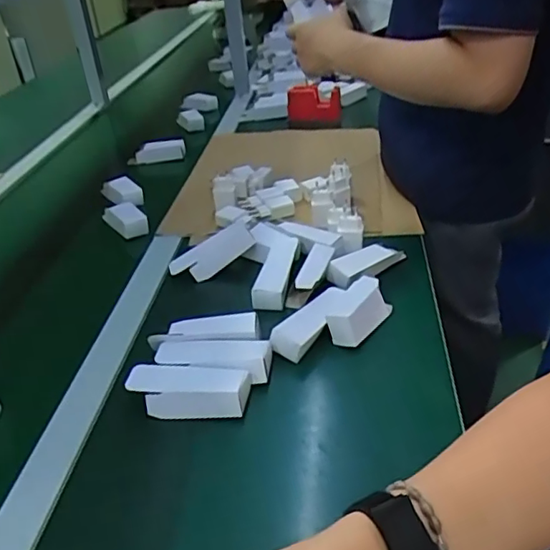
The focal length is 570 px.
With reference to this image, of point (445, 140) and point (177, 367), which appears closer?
point (177, 367)

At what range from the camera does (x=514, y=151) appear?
962 millimetres

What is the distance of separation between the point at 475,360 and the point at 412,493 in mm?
893

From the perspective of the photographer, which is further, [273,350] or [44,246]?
[44,246]

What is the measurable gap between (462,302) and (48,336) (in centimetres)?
87.9

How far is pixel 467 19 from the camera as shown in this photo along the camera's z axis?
27.70 inches

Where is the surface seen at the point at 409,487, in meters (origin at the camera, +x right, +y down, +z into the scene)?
(0.072, 0.114, 0.305)

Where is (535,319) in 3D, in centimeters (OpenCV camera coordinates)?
(73.8, 12.5, 162.0)

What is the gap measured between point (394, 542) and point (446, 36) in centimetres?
63.7

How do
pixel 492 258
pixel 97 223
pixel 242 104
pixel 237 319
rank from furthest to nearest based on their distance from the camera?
pixel 242 104, pixel 97 223, pixel 492 258, pixel 237 319

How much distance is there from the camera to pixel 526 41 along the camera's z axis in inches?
27.19

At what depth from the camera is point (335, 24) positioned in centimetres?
88.2

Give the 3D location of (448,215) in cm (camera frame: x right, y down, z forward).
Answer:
(29.4, -10.0, 96.8)

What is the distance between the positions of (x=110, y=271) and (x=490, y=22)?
93.3 cm

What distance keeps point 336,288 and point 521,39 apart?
0.378 m

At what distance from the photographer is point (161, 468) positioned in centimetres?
62.2

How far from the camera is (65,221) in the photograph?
1.196 meters

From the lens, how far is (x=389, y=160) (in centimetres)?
103.9

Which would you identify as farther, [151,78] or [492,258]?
[151,78]

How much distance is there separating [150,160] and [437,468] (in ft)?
3.643

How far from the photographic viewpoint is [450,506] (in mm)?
300

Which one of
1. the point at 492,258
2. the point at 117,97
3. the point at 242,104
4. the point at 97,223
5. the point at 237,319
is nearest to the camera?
the point at 237,319

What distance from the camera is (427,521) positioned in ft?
0.962
